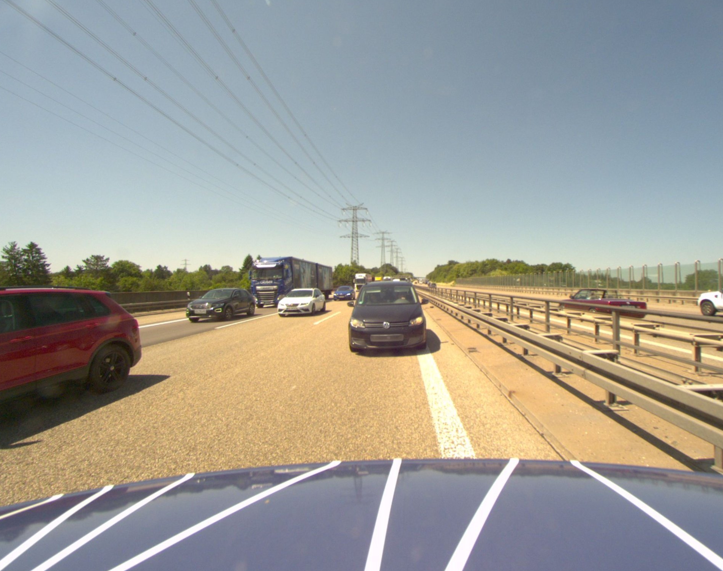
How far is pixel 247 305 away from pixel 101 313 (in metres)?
13.1

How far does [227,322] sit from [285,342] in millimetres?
7173

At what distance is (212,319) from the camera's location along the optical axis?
16.3 meters

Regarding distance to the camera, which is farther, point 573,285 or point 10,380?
point 573,285

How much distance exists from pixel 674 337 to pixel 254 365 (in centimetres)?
811

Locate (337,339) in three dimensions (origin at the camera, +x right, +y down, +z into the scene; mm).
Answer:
(-693, 1659, 10699)

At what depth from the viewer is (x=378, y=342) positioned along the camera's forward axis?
715cm

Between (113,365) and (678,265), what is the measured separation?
3766 centimetres

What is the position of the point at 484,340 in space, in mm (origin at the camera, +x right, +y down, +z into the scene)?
(3223, 1426, 8704)

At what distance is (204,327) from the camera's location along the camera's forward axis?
15512 mm

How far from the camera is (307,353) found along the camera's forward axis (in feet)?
28.5

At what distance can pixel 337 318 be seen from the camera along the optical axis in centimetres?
1724

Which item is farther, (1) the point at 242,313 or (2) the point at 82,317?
(1) the point at 242,313

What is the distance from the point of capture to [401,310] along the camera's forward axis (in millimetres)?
7979

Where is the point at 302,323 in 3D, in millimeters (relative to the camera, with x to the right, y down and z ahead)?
(-2542, 1674, 15686)

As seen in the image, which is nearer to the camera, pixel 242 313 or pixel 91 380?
pixel 91 380

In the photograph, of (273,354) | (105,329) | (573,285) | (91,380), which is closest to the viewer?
(91,380)

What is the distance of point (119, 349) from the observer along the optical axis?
229 inches

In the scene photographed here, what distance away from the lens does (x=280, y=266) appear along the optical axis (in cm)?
2626

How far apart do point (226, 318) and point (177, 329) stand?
211cm

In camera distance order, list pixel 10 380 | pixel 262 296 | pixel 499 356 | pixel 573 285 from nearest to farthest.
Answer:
pixel 10 380 → pixel 499 356 → pixel 262 296 → pixel 573 285

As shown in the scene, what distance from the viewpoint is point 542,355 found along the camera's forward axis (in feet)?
14.2

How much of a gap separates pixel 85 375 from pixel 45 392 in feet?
1.90
